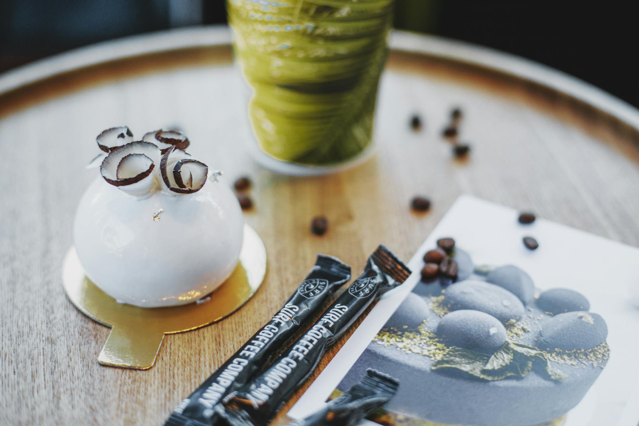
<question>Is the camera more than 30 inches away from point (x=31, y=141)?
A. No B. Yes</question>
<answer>A.</answer>
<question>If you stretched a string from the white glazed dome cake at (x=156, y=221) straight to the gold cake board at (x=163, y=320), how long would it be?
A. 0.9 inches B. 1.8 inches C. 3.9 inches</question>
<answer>B.</answer>
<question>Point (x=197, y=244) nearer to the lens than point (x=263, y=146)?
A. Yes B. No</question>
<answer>A.</answer>
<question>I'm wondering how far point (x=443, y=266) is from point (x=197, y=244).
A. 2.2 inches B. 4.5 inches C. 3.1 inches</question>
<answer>B.</answer>
